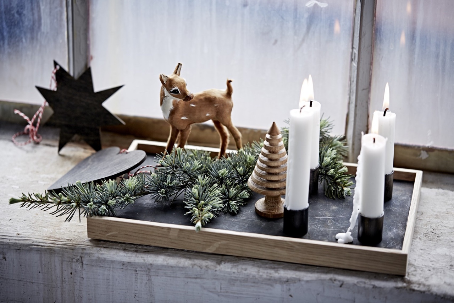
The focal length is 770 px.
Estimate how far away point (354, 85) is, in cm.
92.6
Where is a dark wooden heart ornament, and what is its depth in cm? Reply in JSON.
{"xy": [100, 167], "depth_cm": 86.8}
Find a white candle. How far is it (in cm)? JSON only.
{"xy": [298, 159], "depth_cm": 70.6}
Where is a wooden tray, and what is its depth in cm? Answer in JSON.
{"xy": [261, 240], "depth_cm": 73.0}
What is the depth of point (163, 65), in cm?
100.5
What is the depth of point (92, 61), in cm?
102.6
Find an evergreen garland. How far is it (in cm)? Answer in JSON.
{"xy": [192, 181], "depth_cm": 81.5}
